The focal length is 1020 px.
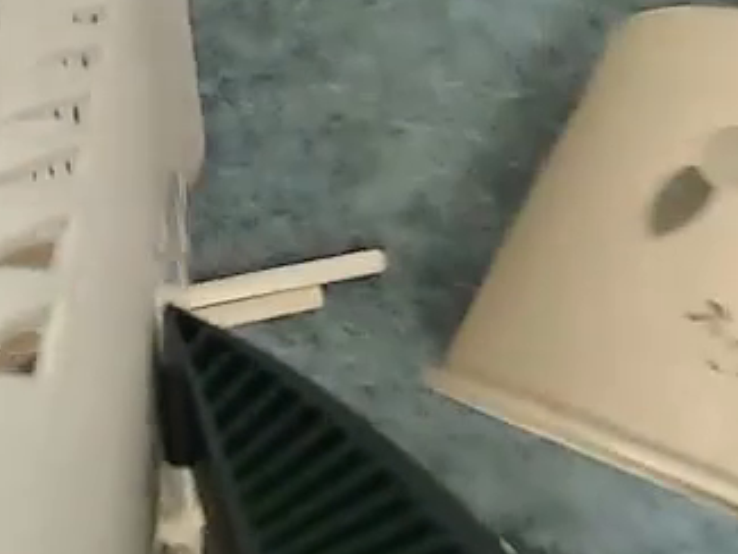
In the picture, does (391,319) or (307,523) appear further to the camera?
(391,319)

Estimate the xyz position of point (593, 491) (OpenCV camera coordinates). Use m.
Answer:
(0.051, 0.049, 0.249)

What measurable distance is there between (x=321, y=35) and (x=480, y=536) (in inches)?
6.64

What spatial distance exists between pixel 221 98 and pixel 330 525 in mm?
163

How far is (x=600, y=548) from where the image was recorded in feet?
0.818

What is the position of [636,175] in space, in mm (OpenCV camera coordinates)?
(49, -19, 196)

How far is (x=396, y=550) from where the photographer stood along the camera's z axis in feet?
0.304

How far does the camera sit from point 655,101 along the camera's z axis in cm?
20.1

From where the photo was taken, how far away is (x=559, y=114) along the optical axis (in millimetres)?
246

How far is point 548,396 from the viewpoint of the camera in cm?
18.7

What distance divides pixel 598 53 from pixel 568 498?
0.104 m

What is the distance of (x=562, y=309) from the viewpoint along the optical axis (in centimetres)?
19.3

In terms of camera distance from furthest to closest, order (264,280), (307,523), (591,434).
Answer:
(264,280) → (591,434) → (307,523)

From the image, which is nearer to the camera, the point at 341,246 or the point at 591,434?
the point at 591,434

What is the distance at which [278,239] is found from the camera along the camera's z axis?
24.2cm

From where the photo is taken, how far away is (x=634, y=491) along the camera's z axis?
0.250m

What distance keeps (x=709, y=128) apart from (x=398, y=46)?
78 millimetres

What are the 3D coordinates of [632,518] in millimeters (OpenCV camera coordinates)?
(60, 55, 250)

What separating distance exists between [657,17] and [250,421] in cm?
14.1

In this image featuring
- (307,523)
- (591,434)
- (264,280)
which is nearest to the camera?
(307,523)

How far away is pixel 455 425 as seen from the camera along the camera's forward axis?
0.806 ft

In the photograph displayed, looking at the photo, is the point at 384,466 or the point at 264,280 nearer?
the point at 384,466
